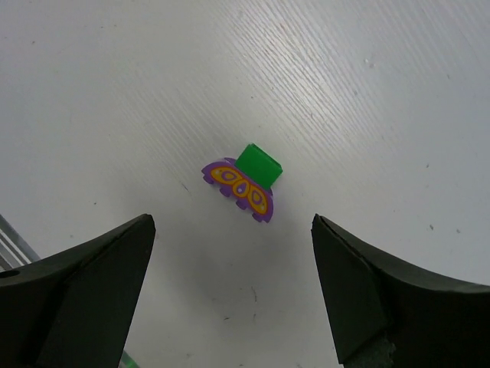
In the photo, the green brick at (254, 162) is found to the right of the gripper.
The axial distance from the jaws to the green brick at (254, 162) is 7.0 cm.
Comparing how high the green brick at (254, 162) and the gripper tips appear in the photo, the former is higher.
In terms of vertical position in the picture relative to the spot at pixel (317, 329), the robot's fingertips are further up.
